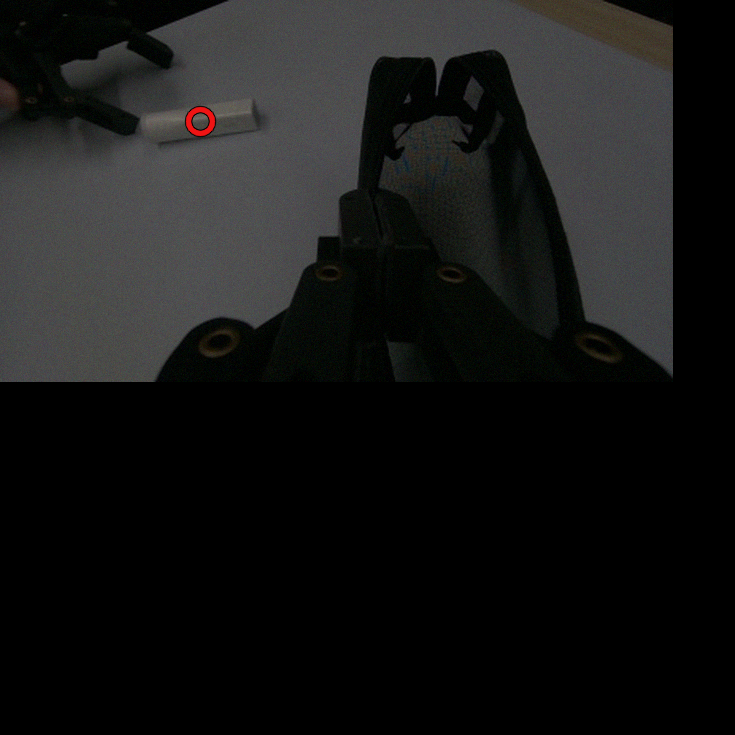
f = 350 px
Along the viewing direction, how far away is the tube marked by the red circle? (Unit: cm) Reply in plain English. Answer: The camera's distance to the tube marked by the red circle comes out to 26.7 centimeters.
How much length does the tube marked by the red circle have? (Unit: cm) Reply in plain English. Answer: The actual length of the tube marked by the red circle is close to 9.3 centimeters.
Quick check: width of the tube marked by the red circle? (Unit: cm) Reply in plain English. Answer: In reality, the tube marked by the red circle is 2.3 centimeters wide.
